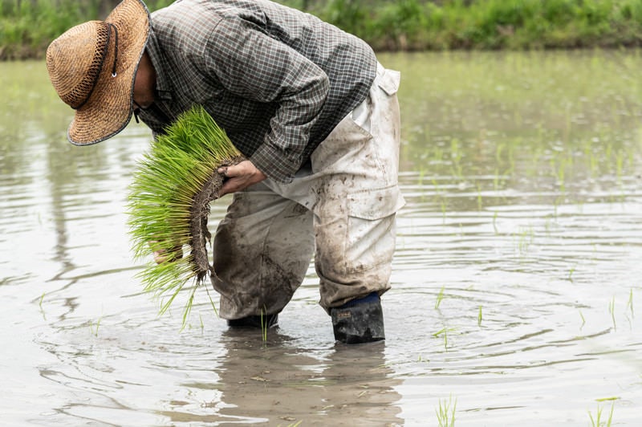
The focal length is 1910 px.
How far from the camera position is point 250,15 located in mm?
6561

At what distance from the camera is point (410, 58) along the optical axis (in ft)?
110

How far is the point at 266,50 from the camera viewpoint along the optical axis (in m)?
6.43

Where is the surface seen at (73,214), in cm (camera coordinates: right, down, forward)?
(-163, 1, 1258)

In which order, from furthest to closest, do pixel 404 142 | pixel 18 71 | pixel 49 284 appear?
pixel 18 71 > pixel 404 142 > pixel 49 284

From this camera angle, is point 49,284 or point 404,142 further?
point 404,142

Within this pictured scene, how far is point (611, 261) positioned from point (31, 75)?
898 inches

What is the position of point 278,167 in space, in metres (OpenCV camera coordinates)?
(-0.15, -0.16, 6.83)

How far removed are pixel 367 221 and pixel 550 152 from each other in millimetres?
8692

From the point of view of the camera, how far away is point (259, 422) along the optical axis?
234 inches

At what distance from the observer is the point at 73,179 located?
15.2 meters

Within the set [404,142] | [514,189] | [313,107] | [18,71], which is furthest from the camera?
[18,71]

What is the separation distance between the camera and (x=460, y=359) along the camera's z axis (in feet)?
23.1

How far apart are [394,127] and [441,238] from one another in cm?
347

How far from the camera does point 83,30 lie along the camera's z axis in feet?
21.8

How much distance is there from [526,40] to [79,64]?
29.2 metres

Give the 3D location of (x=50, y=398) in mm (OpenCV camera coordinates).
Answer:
(-920, 630, 6515)

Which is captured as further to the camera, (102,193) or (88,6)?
(88,6)

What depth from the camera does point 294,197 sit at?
7510 mm

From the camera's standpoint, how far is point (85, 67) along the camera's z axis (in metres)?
6.56

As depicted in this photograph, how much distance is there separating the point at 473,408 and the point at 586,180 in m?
7.55

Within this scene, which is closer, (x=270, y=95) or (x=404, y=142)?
(x=270, y=95)

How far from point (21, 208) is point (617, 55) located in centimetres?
1961
